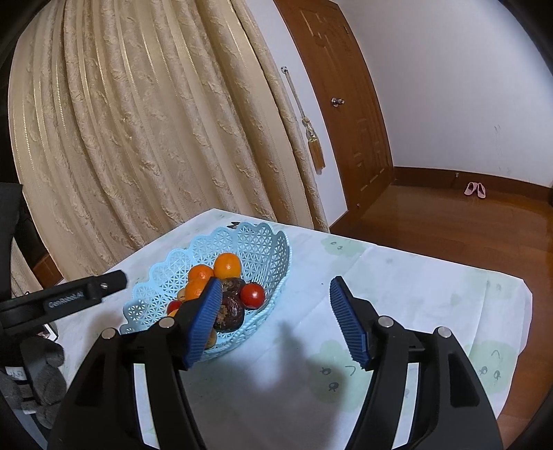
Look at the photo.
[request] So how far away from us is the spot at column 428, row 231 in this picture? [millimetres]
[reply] 1286
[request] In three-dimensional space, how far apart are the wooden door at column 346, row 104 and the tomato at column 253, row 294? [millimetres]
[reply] 1710
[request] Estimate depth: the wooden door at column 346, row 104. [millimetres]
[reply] 1427
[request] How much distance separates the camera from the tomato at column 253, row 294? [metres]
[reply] 0.212
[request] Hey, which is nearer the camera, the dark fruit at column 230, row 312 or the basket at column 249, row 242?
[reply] dark fruit
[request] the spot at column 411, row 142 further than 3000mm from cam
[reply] no
